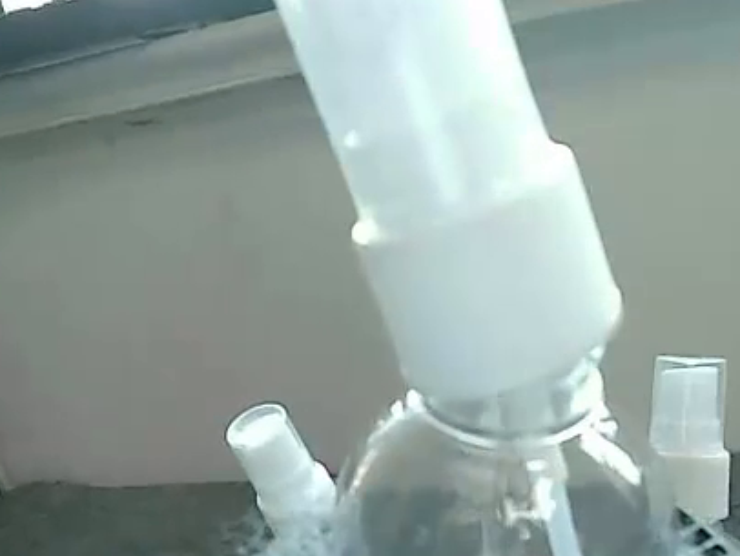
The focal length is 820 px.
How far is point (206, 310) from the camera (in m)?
0.500
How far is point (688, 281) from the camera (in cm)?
41.8
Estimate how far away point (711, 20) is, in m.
0.368
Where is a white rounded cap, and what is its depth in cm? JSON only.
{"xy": [294, 487], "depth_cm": 23.2}
